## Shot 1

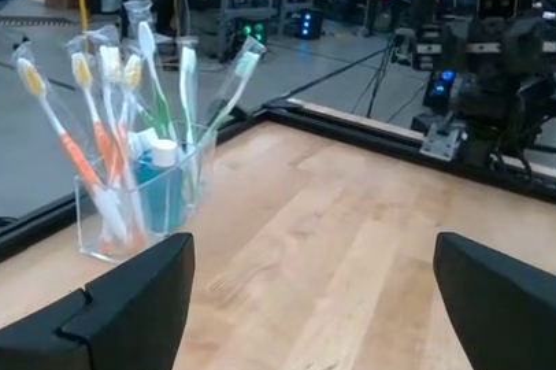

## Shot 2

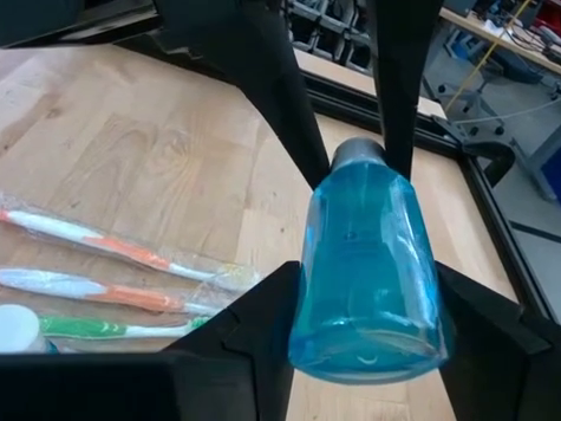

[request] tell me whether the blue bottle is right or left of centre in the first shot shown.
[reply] left
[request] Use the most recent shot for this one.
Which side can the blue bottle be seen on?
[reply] right
